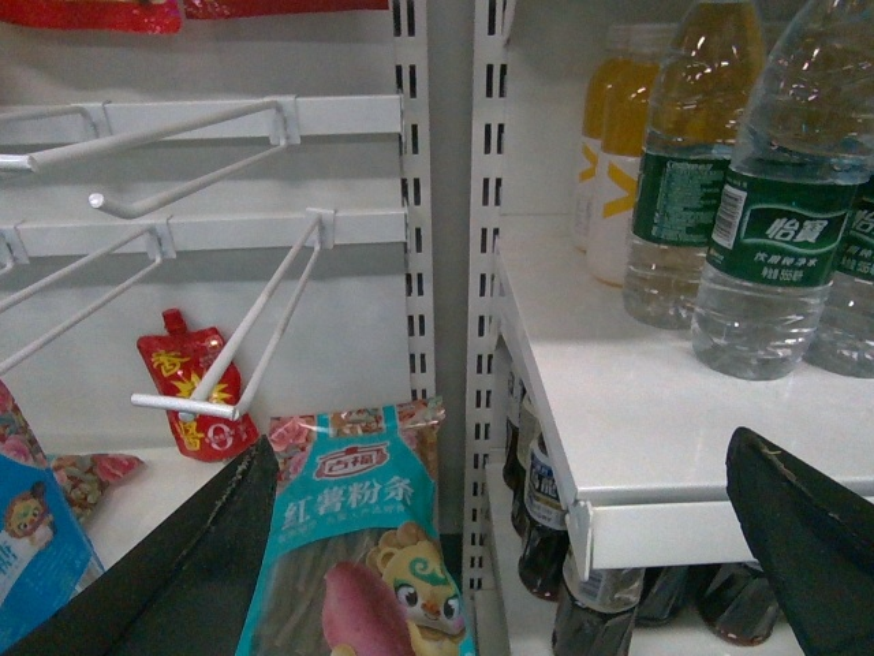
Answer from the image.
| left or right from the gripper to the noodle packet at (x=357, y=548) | left |
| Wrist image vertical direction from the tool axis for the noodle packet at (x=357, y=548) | down |
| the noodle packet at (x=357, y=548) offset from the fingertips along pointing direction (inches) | 9 |
